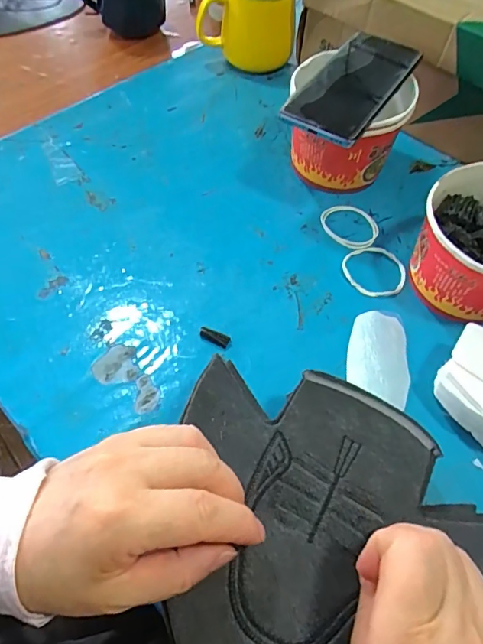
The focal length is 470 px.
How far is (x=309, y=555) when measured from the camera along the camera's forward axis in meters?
0.252

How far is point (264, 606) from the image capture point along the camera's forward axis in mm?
239

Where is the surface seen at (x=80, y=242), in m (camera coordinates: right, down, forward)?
(-0.153, -0.076, 0.442)

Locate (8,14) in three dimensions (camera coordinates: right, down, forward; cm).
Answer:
(-34.1, -44.9, 68.2)

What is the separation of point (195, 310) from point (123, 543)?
233 millimetres

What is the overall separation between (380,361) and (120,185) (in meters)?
0.314

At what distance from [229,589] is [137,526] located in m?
0.079

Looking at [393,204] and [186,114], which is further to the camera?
[186,114]

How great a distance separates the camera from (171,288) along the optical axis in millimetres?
416

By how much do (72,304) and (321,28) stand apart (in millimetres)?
422

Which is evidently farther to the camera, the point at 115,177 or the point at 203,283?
the point at 115,177

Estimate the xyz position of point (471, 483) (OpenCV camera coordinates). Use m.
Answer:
(0.164, 0.115, 0.333)

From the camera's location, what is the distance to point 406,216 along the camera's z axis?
1.562 feet

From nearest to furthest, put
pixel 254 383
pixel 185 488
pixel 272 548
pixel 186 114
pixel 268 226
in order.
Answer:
pixel 185 488 < pixel 272 548 < pixel 254 383 < pixel 268 226 < pixel 186 114

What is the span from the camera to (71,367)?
0.374 meters

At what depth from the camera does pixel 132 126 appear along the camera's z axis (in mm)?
527

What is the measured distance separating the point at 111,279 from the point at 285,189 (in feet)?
0.662

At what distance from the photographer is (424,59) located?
18.39 inches

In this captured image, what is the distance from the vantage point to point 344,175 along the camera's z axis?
0.464 meters

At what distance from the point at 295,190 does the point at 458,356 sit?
0.241 metres

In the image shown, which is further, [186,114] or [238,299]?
[186,114]

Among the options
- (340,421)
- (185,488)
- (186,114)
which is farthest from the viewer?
(186,114)

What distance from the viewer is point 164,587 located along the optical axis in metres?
0.212
